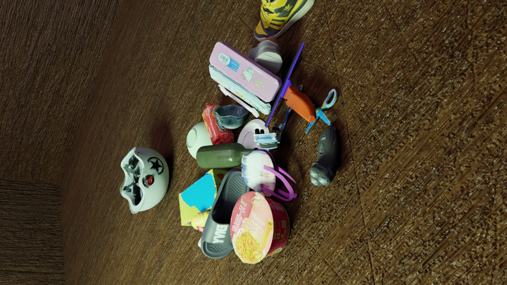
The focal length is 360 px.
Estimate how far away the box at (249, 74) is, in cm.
100.5
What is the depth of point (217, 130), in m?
1.145
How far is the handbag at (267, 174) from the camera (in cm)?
94.3
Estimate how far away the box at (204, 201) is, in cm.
117.5
